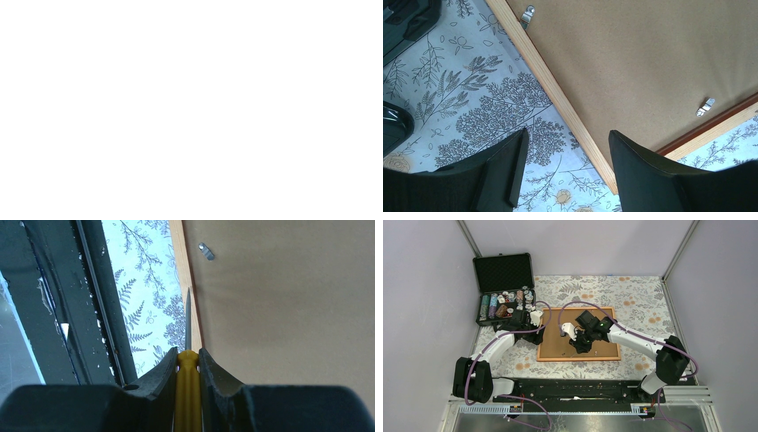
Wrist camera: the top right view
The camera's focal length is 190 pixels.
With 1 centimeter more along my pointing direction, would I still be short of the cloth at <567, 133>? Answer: Yes.
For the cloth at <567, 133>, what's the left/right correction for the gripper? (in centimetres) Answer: 0.2 centimeters left.
